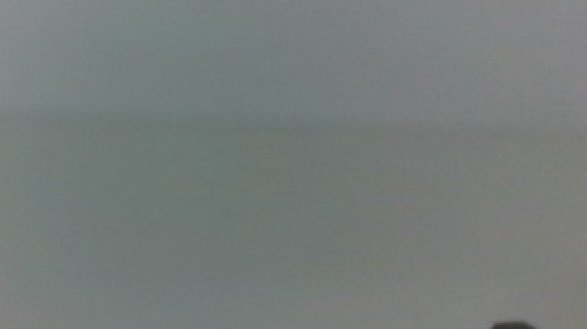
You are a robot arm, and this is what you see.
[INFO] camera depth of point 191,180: 600 mm.
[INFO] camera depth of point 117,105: 634 mm.
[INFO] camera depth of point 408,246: 578 mm.
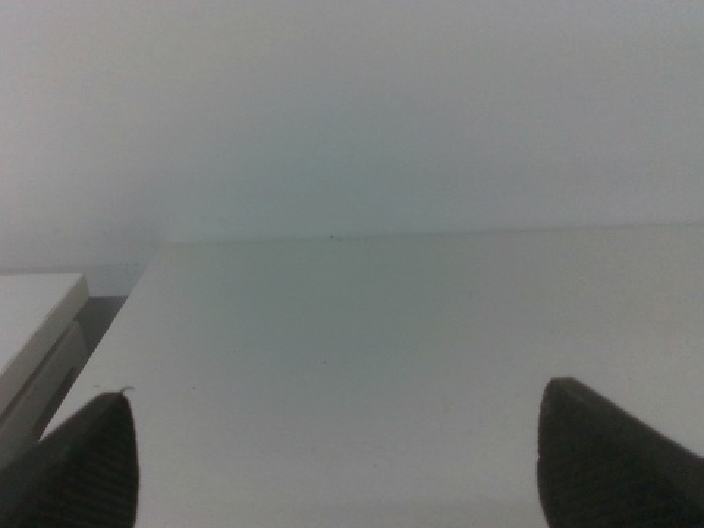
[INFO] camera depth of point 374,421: 404 mm.
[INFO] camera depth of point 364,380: 441 mm.
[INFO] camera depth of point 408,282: 565 mm.
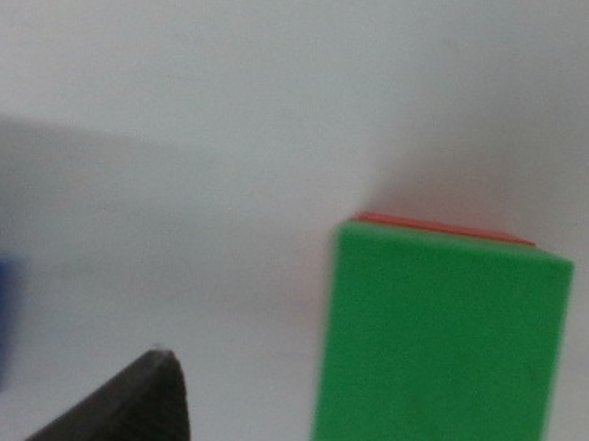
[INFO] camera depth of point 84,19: 267 mm.
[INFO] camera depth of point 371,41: 257 mm.
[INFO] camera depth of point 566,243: 254 mm.
